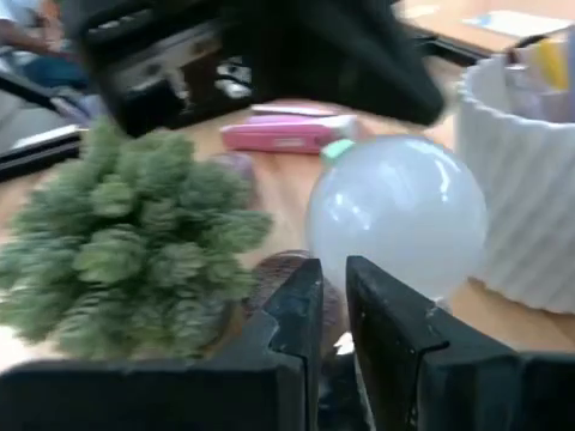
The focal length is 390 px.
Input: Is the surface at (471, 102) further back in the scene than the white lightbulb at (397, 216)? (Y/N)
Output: Y
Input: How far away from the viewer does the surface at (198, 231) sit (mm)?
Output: 197
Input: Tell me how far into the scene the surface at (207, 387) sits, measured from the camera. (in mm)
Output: 35
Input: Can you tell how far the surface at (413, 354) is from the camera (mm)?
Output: 62
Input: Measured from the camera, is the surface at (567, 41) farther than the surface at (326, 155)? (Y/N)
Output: N
